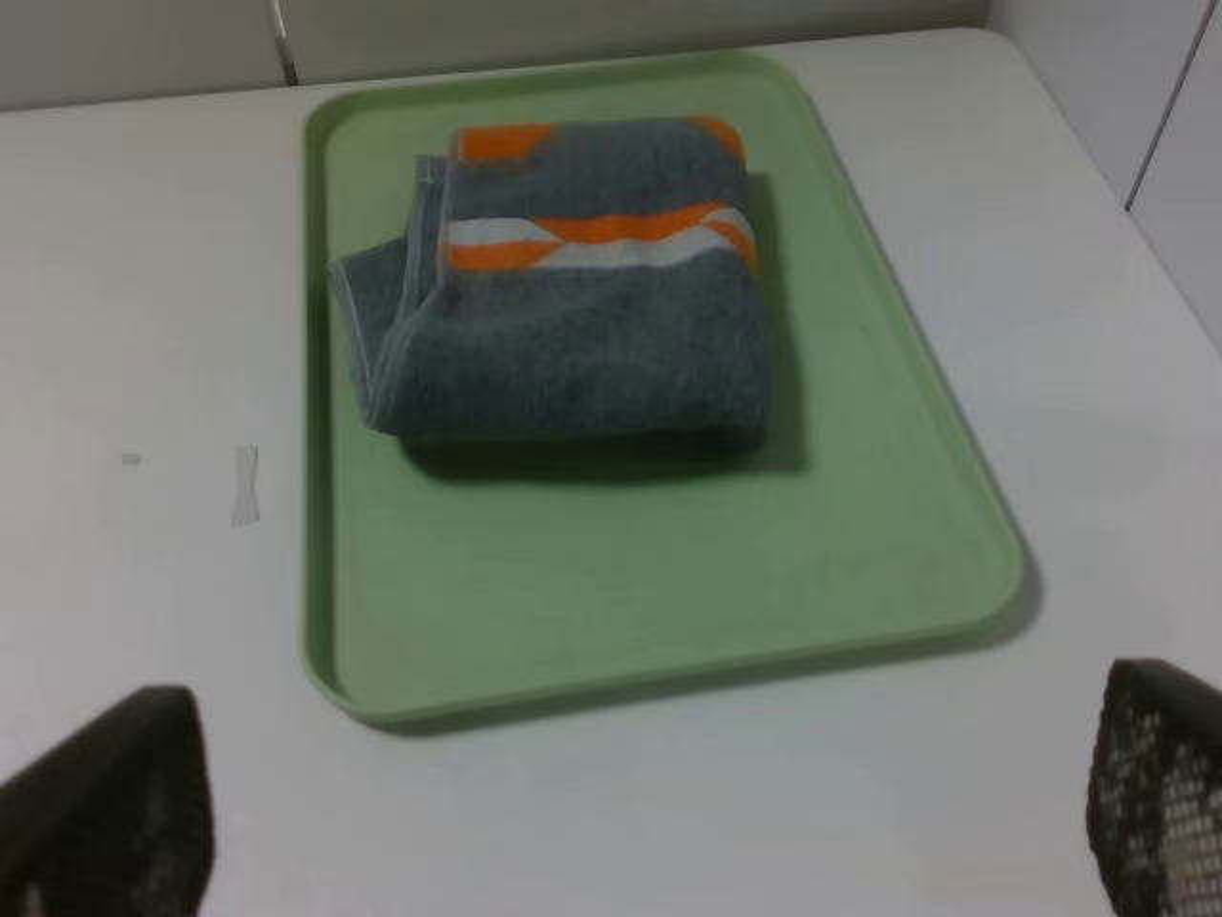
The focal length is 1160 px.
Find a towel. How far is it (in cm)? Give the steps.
Pixel: (562, 295)
Edges: (333, 280), (753, 280)
Apparent size = 753 − 333 = 420 px
True size ≈ 17.8 cm
Depth = focal length × true size ÷ apparent size = 1160 × 17.8 ÷ 420 = 49.2 cm
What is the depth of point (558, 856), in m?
0.37
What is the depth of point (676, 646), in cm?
41.2
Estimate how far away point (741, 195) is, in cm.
51.4
